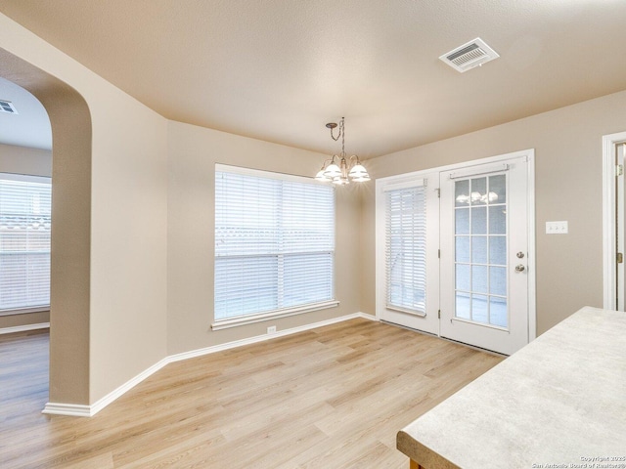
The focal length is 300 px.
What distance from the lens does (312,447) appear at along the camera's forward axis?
1887 millimetres

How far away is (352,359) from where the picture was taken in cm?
320

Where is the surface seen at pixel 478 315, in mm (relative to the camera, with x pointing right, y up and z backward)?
(1927, -938, -3488)

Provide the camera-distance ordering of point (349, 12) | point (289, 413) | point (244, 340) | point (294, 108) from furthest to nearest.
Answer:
point (244, 340) → point (294, 108) → point (289, 413) → point (349, 12)

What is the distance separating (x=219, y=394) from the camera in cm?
251

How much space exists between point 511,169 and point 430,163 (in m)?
0.94

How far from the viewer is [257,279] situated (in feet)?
12.4

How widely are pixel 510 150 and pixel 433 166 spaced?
865 mm

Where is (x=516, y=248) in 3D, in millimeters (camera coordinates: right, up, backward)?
(2149, -149, -3162)

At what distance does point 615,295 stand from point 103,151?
14.5ft

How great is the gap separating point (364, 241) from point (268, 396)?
9.52 feet

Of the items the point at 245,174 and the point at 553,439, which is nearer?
the point at 553,439

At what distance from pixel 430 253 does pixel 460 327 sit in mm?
961

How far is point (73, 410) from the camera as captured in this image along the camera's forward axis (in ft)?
7.29

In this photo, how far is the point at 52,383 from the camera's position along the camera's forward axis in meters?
2.27

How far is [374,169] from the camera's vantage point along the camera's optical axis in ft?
15.3

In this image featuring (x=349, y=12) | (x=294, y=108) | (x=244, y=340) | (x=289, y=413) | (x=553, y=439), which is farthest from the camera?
(x=244, y=340)

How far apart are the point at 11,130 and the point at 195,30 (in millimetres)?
3474

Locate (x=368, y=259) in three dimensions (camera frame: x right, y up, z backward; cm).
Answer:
(88, -40, -476)

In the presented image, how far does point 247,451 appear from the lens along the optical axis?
185 cm

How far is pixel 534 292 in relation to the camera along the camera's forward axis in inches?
120

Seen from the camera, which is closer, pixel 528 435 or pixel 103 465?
pixel 528 435

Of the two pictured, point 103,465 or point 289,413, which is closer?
point 103,465
